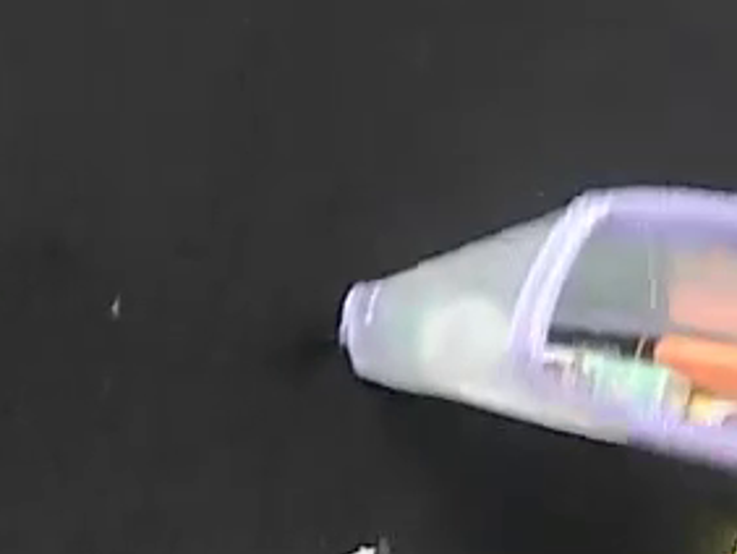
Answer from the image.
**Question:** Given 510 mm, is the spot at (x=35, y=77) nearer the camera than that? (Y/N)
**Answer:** Y.

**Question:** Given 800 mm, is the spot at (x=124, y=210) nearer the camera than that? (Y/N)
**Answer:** Y.

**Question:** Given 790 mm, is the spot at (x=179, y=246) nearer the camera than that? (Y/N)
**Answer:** Y.

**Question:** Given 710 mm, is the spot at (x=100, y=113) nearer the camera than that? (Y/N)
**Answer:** Y.

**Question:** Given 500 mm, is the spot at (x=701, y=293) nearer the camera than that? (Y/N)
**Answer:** Y.

